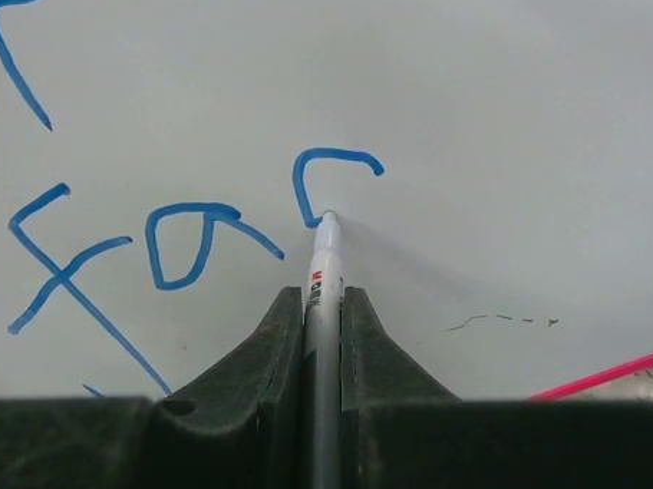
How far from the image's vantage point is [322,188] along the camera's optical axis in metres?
0.18

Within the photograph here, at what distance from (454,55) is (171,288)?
0.12 meters

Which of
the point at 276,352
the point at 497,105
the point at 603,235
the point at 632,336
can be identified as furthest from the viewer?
the point at 632,336

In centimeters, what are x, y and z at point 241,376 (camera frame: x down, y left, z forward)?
(2.0, 1.3, 8.8)

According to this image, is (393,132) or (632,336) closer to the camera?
(393,132)

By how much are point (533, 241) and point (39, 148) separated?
16.6 cm

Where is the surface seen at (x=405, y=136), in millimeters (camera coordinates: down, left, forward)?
(-34, -25, 176)

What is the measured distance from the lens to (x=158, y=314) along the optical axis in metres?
0.21

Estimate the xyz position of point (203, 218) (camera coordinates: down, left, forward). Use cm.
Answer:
(-0.9, 4.1, 19.1)

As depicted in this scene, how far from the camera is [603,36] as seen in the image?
0.16 metres

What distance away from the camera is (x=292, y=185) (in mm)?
184

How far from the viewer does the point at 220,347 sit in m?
0.22

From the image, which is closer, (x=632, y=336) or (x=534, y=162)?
(x=534, y=162)

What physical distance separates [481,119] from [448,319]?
0.255 ft

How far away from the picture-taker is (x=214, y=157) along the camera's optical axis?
7.08 inches

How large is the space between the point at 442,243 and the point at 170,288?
0.10 meters

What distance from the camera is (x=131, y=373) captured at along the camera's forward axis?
22.4 centimetres

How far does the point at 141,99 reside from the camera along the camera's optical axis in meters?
0.17

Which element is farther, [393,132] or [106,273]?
[106,273]

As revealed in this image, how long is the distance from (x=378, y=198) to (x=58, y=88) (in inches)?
4.09

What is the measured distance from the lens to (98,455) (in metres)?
0.03

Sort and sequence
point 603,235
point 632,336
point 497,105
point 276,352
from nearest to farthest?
point 276,352, point 497,105, point 603,235, point 632,336

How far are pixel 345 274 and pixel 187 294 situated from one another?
0.06 metres
